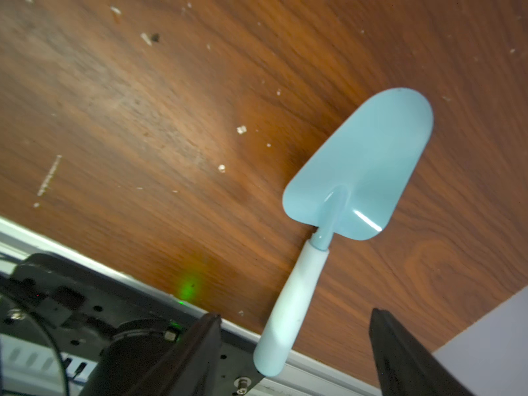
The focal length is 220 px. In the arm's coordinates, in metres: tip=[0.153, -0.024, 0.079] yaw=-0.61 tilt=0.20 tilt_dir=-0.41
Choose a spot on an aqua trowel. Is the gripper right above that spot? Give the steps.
Aqua trowel: at (362, 164)
Going straight down, the gripper lands at: (271, 232)
Gap right in the picture ≈ 0.052 m
Gap up in the picture ≈ 0.049 m
Picture right, in the arm's axes = (cos(yaw), sin(yaw)) = (cos(-0.61), sin(-0.61)) = (0.820, -0.573)
Picture up, in the arm's axes = (-sin(yaw), cos(yaw)) = (0.573, 0.820)
Move = gap right × picture right + gap up × picture up = 0.052 × (0.820, -0.573) + 0.049 × (0.573, 0.820) = (0.071, 0.010) m
Target = tip + move = (0.153, -0.024) + (0.071, 0.010) = (0.224, -0.014) m
Length of the move = √(0.071² + 0.010²) = 0.072 m
Lined up (within 0.02 m)? 0.072 ≥ 0.02, so no
